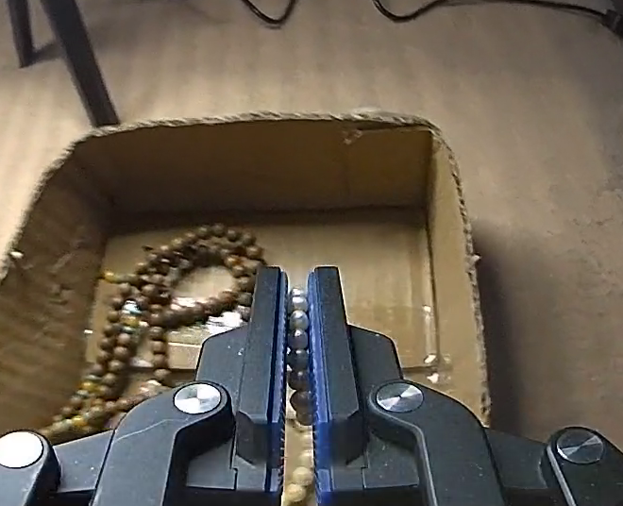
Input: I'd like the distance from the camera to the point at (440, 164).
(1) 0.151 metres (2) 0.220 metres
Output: 2
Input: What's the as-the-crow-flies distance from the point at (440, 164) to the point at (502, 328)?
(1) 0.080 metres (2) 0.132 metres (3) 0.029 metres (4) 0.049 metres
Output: 1
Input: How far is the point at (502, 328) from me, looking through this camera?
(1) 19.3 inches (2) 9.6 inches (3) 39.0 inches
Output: 2
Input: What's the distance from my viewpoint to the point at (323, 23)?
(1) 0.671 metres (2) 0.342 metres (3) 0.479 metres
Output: 2
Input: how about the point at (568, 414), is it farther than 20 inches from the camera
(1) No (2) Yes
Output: 1
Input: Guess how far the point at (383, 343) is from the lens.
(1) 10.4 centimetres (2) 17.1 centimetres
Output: 1
